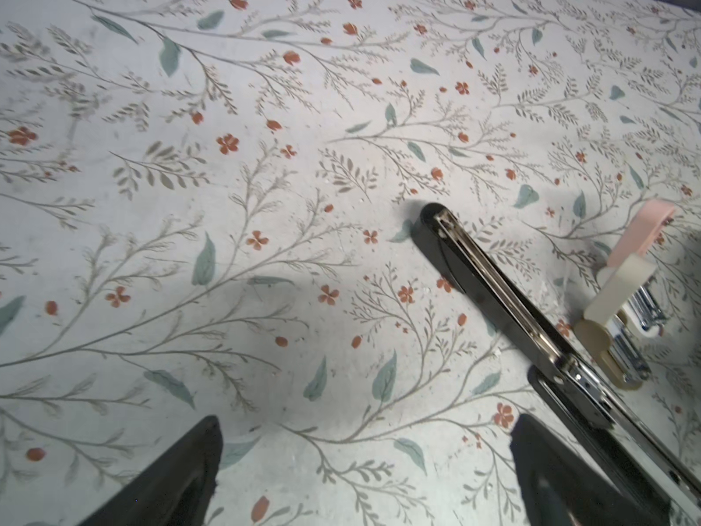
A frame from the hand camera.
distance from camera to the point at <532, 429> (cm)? around 8.1 cm
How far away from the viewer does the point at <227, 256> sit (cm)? around 20.8 cm
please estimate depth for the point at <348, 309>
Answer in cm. around 21.0 cm
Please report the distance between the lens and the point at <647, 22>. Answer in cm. around 41.3 cm
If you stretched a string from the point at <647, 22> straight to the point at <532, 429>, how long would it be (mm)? around 637 mm
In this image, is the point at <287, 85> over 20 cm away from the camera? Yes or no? yes
